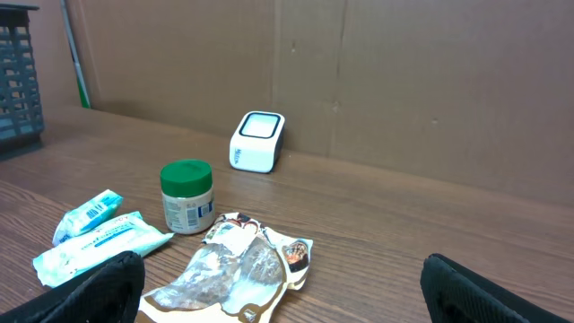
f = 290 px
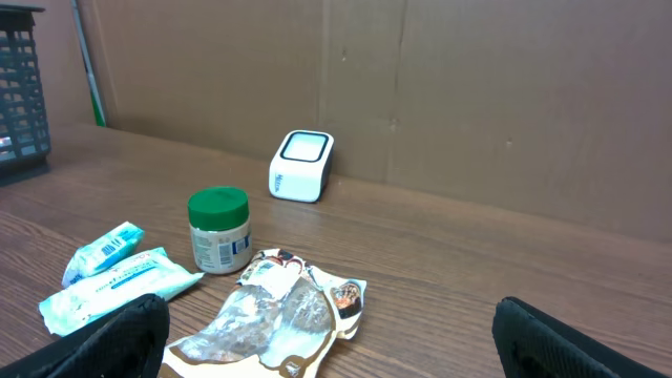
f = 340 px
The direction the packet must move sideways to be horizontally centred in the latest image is right.
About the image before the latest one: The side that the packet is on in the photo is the left.
